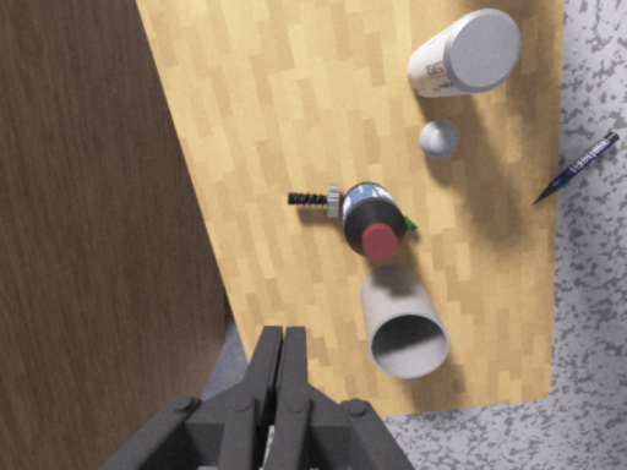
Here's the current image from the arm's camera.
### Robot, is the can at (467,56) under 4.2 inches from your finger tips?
no

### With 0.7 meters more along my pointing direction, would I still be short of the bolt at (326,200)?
no

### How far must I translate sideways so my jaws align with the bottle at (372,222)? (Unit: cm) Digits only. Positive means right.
+5.7

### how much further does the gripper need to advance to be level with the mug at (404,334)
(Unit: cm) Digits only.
25.8

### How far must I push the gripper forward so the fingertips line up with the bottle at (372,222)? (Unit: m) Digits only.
0.199

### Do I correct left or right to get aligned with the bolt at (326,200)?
right

